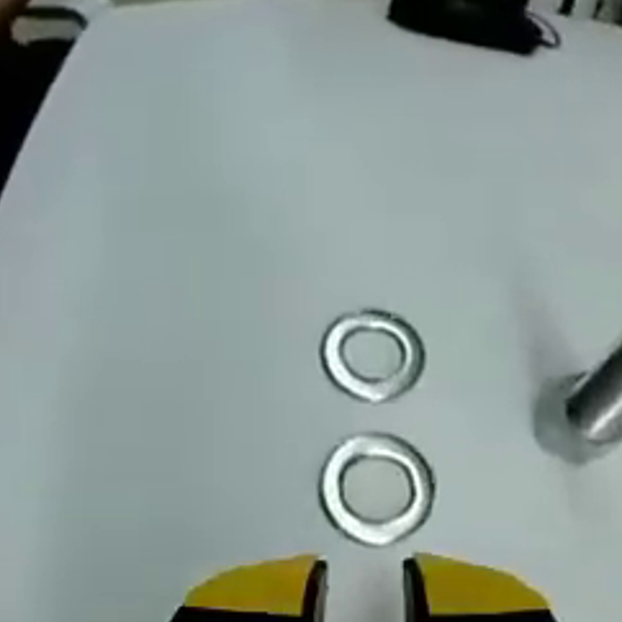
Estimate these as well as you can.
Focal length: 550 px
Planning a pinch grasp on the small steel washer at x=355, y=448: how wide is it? 3.5 cm wide.
